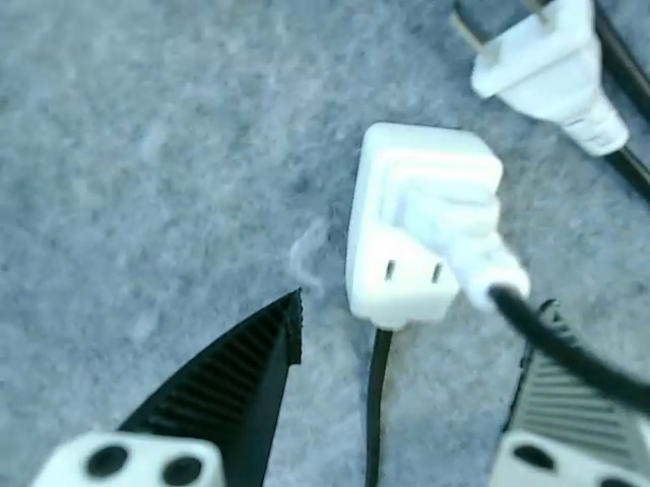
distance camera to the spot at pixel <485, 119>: 120 mm.
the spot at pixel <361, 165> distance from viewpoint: 118 mm.
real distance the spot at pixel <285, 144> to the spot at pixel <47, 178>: 63 mm.
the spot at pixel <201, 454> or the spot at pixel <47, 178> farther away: The spot at pixel <47, 178>.
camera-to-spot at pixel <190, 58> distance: 106 mm.
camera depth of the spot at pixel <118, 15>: 101 mm.
